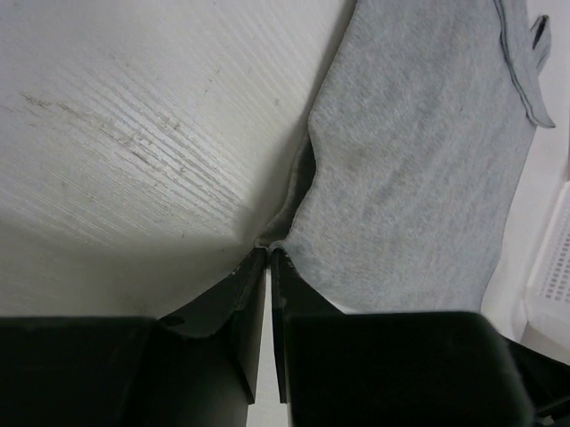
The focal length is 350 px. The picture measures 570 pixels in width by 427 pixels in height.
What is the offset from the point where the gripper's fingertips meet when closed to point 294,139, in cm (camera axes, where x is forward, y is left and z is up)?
(0.6, -1.2, 5.2)

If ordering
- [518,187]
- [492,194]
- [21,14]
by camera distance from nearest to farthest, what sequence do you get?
1. [21,14]
2. [492,194]
3. [518,187]

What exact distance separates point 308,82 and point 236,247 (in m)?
0.079

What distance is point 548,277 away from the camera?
24.13 inches

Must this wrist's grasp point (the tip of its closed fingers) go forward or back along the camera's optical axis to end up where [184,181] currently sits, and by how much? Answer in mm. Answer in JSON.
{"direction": "back", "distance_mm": 27}

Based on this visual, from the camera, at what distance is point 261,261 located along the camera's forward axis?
13.2 centimetres

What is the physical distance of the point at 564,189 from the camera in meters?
0.675

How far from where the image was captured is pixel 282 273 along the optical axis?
0.109m

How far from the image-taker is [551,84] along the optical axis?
0.441 m

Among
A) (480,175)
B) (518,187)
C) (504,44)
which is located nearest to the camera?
(504,44)

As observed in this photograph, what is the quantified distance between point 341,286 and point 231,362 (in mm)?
133

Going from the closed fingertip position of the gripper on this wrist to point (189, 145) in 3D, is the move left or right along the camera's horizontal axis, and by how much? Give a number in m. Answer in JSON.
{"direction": "left", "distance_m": 0.026}

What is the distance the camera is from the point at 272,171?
15.0cm

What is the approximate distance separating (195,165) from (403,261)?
0.178 meters

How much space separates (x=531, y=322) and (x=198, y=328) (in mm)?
865

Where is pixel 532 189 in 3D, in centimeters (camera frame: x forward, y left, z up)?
(49.9, -36.9, 4.2)

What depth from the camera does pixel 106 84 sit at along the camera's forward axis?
9.9cm

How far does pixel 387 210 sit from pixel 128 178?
0.525 ft

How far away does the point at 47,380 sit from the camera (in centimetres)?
3.0

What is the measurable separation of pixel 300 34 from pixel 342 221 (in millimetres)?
92

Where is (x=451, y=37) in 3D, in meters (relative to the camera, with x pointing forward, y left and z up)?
(0.228, -0.115, 0.120)

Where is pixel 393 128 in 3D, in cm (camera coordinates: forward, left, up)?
(20.5, -6.8, 5.3)

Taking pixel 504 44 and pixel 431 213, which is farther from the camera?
pixel 504 44

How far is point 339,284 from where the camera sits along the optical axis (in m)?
0.192

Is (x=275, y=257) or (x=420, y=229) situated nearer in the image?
(x=275, y=257)

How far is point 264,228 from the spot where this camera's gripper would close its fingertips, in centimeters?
1.3

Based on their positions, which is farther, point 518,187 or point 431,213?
point 518,187
